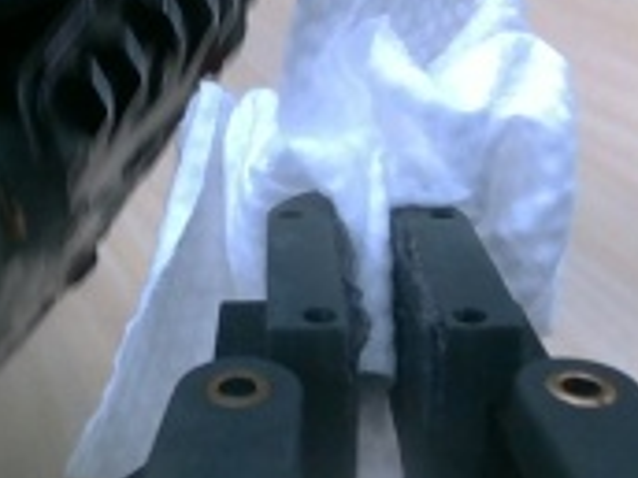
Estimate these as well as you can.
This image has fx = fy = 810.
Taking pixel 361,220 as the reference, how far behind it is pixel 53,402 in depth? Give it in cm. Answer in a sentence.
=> The depth of pixel 53,402 exceeds that of pixel 361,220 by 18.1 cm.
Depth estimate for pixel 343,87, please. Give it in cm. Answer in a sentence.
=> The camera is separated from pixel 343,87 by 10.3 cm.
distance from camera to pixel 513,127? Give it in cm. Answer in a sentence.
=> The distance between the lens and pixel 513,127 is 9.8 cm.
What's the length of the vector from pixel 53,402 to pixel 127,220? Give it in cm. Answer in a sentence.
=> The direct distance between pixel 53,402 and pixel 127,220 works out to 8.6 cm.
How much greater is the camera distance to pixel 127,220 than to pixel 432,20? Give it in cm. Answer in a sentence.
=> The front-to-back separation from pixel 432,20 back to pixel 127,220 is 21.9 cm.
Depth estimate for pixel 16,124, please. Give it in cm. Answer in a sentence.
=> The range from the camera to pixel 16,124 is 10.8 cm.
